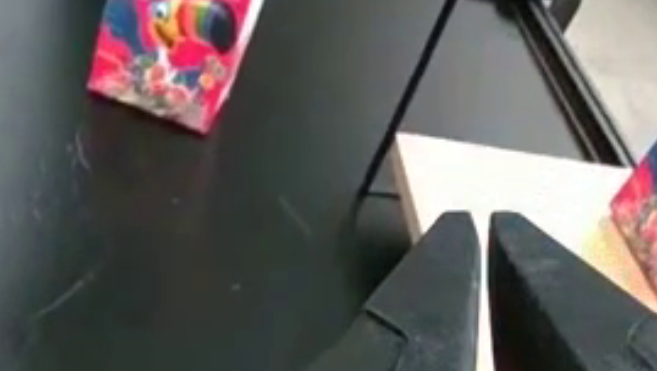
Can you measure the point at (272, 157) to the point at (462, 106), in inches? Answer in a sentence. The direct distance between the point at (272, 157) and the point at (462, 106) works out to 6.9 in.
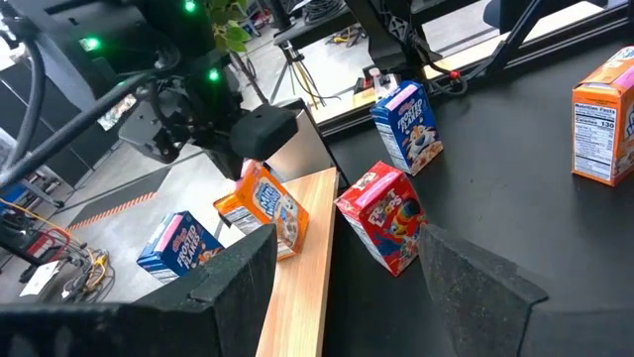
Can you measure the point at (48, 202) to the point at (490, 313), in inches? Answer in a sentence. The direct distance between the point at (48, 202) and the point at (490, 313) works out to 221.5 in.
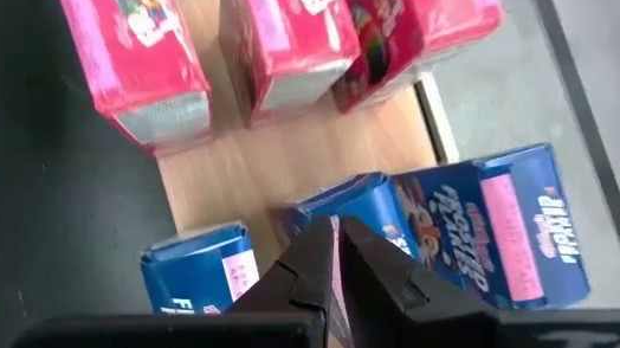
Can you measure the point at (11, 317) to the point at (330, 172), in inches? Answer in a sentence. The direct distance between the point at (11, 317) and the point at (330, 172) works out to 9.9 in.
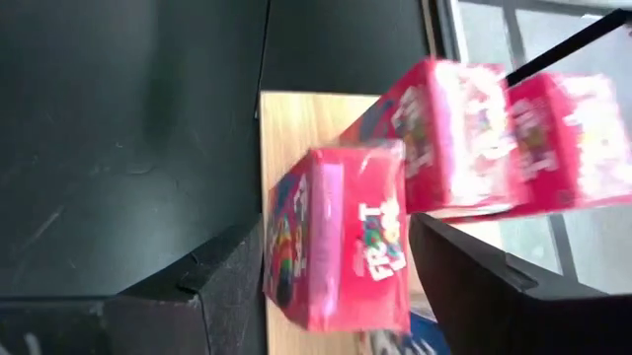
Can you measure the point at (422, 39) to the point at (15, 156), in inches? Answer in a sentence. The direct distance between the point at (422, 39) and the point at (15, 156) works out to 15.5 in.
